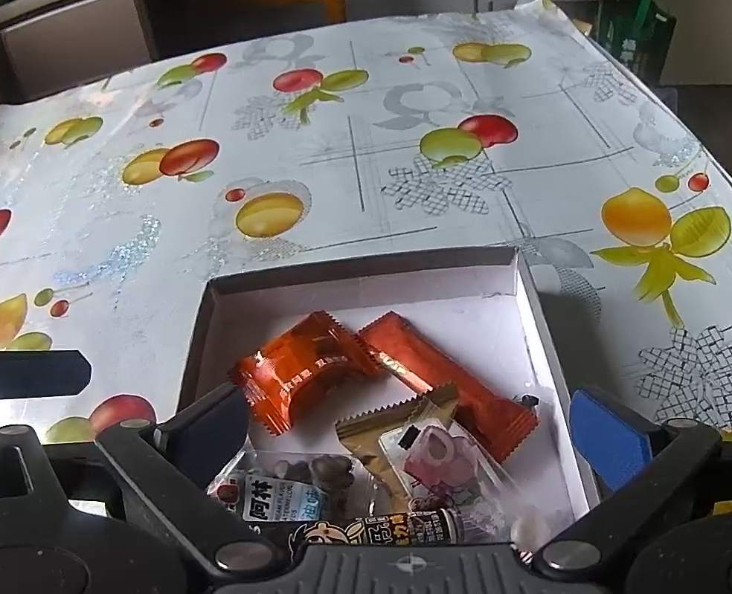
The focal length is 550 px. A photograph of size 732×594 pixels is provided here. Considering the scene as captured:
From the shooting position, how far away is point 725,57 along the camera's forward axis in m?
1.747

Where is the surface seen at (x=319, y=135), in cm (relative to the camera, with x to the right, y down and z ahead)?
(-4.4, -14.9, 49.9)

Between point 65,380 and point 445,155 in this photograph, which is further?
point 445,155

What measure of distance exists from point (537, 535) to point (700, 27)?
2163mm

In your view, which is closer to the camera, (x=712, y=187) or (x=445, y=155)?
(x=712, y=187)

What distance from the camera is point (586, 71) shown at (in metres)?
0.504

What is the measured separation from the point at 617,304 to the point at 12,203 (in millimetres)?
580

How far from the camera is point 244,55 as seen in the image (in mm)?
653

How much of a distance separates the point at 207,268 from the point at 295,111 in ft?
0.715

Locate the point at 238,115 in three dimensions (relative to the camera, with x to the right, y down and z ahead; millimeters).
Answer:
(-136, -187, 548)

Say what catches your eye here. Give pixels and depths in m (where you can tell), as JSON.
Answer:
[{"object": "tan biscuit packet", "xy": [367, 440], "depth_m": 0.255}, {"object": "clear nut packet", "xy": [288, 482]}, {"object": "shallow white cardboard box", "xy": [537, 315], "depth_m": 0.295}, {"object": "dark chocolate tube", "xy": [392, 528], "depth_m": 0.227}]

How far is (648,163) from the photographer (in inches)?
15.83

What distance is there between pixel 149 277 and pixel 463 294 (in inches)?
9.23

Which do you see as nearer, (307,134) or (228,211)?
(228,211)

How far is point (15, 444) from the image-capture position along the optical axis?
7.7 centimetres

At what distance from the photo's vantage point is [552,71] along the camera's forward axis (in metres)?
0.528

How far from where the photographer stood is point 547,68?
0.533 metres

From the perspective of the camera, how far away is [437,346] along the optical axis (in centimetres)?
32.5
